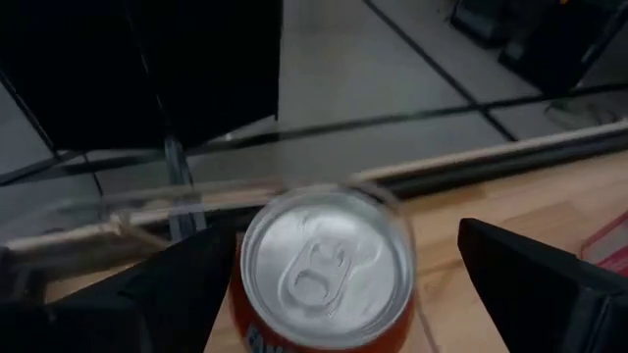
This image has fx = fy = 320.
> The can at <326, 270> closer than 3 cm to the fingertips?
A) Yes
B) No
A
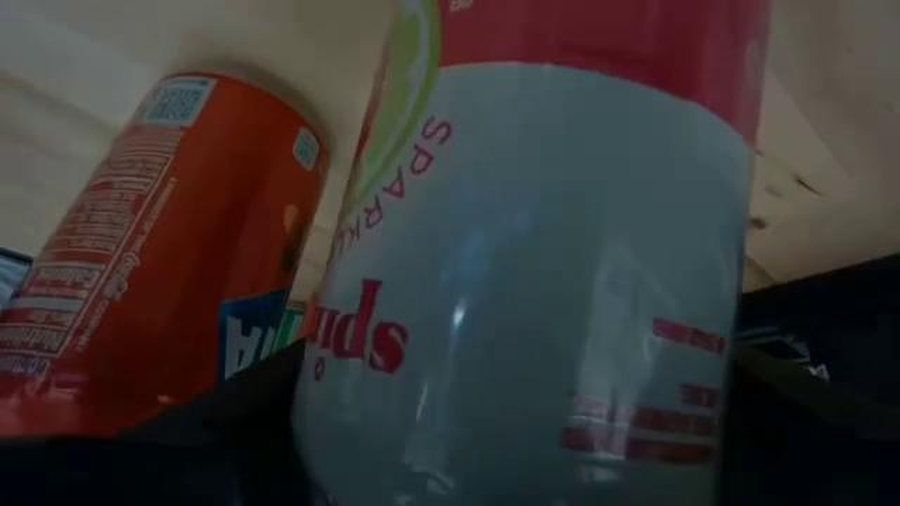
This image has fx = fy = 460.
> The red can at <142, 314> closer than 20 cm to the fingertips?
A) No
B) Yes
B
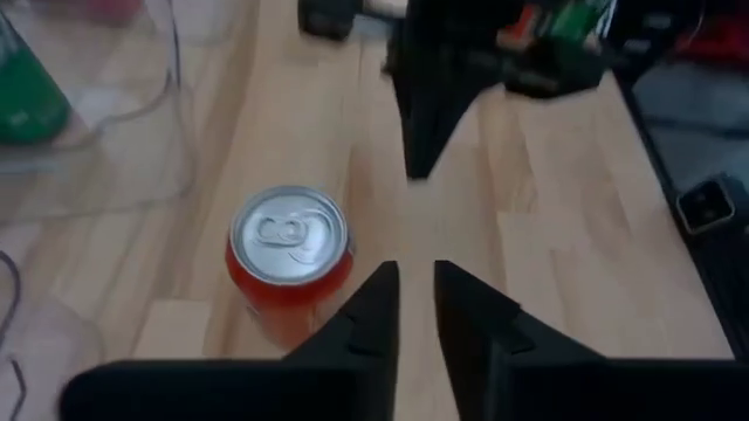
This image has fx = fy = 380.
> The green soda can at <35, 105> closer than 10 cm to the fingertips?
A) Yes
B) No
B
